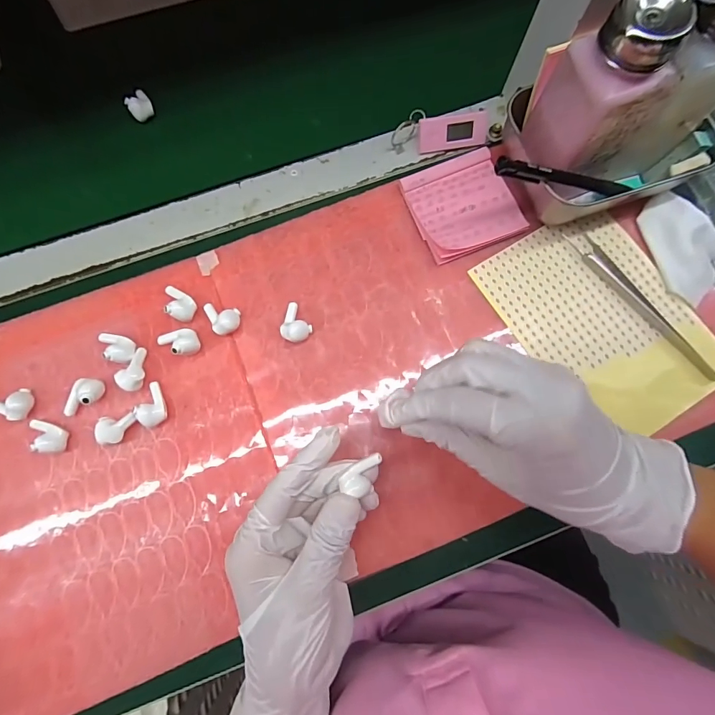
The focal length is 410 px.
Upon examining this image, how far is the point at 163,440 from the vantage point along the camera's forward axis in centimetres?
28.6

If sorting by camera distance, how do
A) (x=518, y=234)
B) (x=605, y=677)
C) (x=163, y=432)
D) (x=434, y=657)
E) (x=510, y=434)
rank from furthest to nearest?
1. (x=518, y=234)
2. (x=163, y=432)
3. (x=434, y=657)
4. (x=605, y=677)
5. (x=510, y=434)

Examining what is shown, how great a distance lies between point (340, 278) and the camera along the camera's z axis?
0.313 meters

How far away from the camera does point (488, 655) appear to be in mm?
238

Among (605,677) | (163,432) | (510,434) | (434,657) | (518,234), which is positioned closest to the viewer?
(510,434)

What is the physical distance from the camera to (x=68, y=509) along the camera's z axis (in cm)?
27.6

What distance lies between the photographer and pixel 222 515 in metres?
0.276

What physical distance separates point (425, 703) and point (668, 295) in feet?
1.038

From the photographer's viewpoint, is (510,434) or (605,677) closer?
(510,434)

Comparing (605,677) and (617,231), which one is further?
(617,231)

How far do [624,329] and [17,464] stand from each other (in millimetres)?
441

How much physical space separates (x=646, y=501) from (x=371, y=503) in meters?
0.139

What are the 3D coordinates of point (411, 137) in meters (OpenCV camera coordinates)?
(0.045, -0.185, 0.344)

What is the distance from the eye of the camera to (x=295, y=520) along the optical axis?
0.247m

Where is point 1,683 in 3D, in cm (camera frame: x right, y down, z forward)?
(-22.3, 20.4, 25.8)

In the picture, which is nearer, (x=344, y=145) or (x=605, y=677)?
(x=605, y=677)

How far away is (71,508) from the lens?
0.277 m

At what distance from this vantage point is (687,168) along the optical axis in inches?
10.83

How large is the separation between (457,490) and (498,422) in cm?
11.1

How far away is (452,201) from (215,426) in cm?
24.4

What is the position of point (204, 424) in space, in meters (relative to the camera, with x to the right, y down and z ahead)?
(-0.108, 0.047, 0.289)

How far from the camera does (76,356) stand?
297 millimetres

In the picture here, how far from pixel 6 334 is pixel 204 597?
237mm
